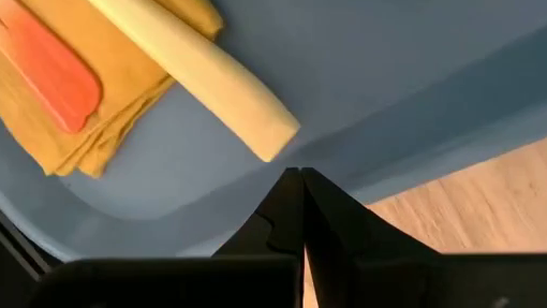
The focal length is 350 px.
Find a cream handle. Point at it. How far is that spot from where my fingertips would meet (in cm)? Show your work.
Where the fingertips would meet: pixel (296, 179), depth ≈ 11.0 cm
Cream handle: pixel (226, 88), depth ≈ 11.7 cm
Ahead = object depth - fingertip depth = 11.7 - 11.0 = 0.7 cm
Right of the fingertips ≈ -2.3 cm
Down from the fingertips ≈ -2.9 cm
Straight-line distance = √(ahead² + right² + down²) = √(0.7² + (-2.3)² + (-2.9)²) = 3.8 cm
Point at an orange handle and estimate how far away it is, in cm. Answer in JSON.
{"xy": [60, 77], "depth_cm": 14.0}
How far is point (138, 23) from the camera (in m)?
0.118
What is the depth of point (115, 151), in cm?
15.9
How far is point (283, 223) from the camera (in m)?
0.069
